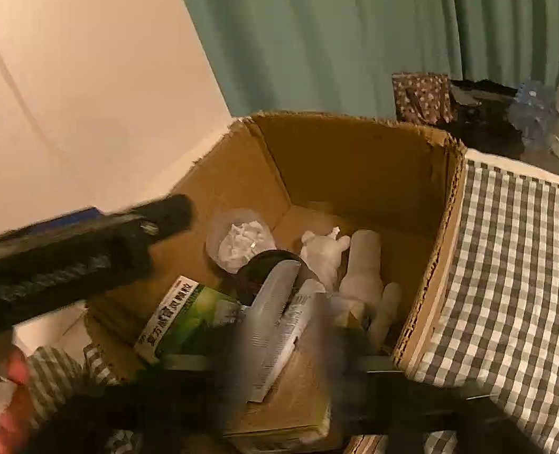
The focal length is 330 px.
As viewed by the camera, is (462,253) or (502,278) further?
(462,253)

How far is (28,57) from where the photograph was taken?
0.962 ft

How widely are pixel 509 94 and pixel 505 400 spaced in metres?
1.855

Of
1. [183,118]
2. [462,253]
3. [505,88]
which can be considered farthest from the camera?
[505,88]

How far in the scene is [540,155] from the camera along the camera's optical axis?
102.9cm

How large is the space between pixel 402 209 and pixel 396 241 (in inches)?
1.53

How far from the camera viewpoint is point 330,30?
0.782 metres

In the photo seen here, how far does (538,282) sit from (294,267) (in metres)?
0.241

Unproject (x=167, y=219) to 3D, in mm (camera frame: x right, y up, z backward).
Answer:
(-50, 3, -141)

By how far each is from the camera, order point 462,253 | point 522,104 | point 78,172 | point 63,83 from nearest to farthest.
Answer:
point 462,253
point 63,83
point 78,172
point 522,104

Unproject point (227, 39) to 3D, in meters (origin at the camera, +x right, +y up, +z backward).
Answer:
(-0.120, 0.427, -0.649)

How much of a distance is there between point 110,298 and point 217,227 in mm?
126

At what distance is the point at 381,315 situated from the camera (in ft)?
0.883

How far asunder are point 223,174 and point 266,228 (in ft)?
0.223

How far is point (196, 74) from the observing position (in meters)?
0.515

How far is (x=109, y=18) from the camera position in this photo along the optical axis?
36.0 centimetres

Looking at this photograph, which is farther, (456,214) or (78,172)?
(78,172)

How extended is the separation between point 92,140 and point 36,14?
0.216 metres

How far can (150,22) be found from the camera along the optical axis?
0.413 m

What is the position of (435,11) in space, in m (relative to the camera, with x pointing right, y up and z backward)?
(0.809, 1.112, -1.279)

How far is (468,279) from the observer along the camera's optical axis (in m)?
0.276

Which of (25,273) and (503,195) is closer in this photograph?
(25,273)

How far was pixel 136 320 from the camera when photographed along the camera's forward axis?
0.265 meters
